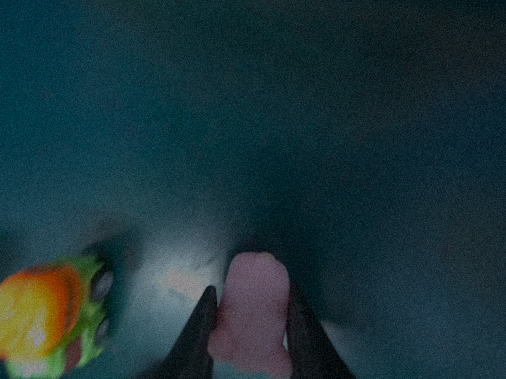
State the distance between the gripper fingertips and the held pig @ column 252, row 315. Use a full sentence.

The gap from the gripper tips to the held pig @ column 252, row 315 is around 1.8 cm.

